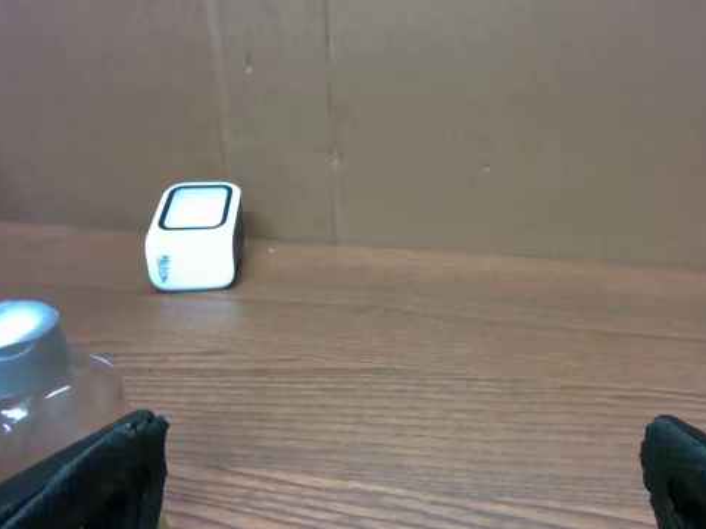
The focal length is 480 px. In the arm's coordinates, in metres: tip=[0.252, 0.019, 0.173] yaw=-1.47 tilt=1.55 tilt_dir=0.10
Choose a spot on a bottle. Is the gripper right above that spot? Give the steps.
Bottle: at (47, 391)
Spot straight below the gripper: below the image
Gap right in the image ≈ -0.137 m
Gap up in the image ≈ 0.068 m
Image right, in the arm's axes = (cos(yaw), sin(yaw)) = (cos(-1.47), sin(-1.47)) = (0.101, -0.995)
Image up, in the arm's axes = (-sin(yaw), cos(yaw)) = (0.995, 0.101)
Move = gap right × image right + gap up × image up = -0.137 × (0.101, -0.995) + 0.068 × (0.995, 0.101) = (0.054, 0.143) m
Goal = tip + move = (0.252, 0.019) + (0.054, 0.143) = (0.306, 0.162) m
Length of the move = √(0.054² + 0.143²) = 0.153 m
Lined up (within 0.02 m)? 0.153 ≥ 0.02, so no
